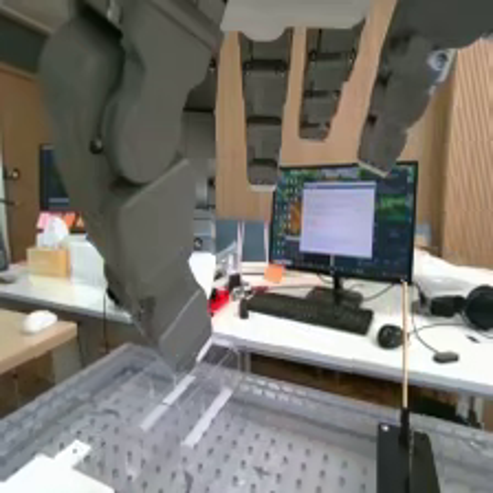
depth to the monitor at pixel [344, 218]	113.1 centimeters
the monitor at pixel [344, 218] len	52.3 centimeters
